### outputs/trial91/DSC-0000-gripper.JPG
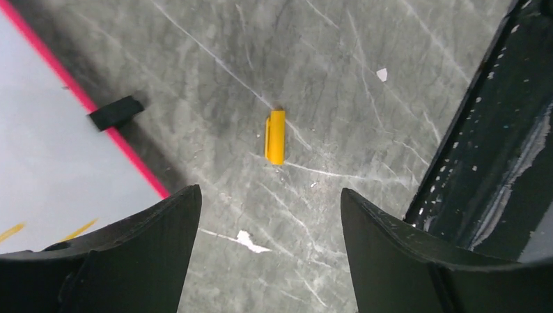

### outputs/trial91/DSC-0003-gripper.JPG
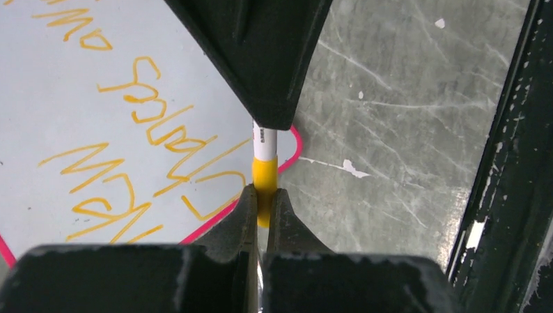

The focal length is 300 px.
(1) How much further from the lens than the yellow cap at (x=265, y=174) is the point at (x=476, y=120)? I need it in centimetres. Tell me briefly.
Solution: My estimate is 16.5cm.
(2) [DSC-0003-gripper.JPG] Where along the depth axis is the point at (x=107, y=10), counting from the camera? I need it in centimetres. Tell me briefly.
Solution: It's roughly 34.3cm from the lens.
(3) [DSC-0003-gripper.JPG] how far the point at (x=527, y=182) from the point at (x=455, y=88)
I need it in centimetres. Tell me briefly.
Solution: Around 11.5cm.
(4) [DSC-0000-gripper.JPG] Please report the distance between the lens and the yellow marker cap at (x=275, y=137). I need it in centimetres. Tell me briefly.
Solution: 23.1cm, roughly.
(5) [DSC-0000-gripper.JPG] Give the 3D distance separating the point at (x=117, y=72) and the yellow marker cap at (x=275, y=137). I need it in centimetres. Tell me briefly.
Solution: Best guess: 12.5cm.
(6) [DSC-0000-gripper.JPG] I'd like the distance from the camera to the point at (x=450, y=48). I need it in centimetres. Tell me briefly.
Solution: 23.3cm, roughly.
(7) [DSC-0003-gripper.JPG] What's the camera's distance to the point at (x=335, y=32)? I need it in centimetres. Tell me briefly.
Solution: Looks like 34.0cm.
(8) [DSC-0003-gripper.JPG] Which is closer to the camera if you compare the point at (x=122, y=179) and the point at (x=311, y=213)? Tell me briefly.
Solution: The point at (x=122, y=179) is in front.
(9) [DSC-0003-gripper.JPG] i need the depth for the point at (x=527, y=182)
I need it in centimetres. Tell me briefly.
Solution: Its depth is about 28.7cm.
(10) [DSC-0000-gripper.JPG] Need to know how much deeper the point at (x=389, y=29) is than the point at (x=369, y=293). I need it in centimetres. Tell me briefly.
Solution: It's 13.0cm farther away.
